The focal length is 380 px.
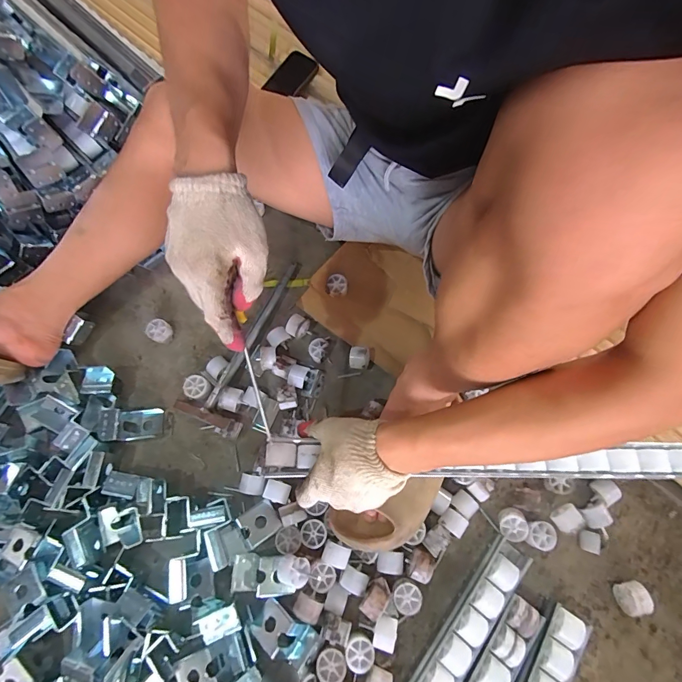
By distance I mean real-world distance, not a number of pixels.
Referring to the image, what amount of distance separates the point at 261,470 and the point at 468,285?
39.5 cm

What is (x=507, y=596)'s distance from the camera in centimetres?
46.7

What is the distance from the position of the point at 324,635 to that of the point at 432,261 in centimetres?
47.8

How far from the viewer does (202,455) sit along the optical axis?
1.874ft

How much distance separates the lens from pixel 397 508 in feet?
1.491

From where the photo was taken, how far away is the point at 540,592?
0.495 metres

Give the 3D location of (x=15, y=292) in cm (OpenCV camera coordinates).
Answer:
(-47.6, -7.1, 55.6)

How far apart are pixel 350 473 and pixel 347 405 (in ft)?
0.674

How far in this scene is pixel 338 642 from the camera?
461 millimetres

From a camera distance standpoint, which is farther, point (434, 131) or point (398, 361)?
point (398, 361)

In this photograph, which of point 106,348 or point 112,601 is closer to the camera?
point 112,601

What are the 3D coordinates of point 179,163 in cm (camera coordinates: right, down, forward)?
(-14.1, -15.5, 33.4)

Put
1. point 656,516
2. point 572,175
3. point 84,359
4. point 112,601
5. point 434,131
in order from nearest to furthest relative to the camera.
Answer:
point 572,175 → point 434,131 → point 112,601 → point 656,516 → point 84,359

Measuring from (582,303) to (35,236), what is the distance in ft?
2.561

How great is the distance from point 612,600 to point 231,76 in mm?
753

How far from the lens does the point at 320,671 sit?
1.494 feet

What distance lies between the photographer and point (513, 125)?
0.189m

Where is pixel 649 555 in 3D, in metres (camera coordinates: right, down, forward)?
(0.414, 0.287, 0.511)

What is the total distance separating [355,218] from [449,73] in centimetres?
38.2

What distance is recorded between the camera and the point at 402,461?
1.170 feet

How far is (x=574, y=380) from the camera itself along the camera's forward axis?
287 mm

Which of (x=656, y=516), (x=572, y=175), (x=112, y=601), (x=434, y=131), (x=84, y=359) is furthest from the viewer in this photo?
(x=84, y=359)

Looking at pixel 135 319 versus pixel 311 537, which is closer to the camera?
pixel 311 537
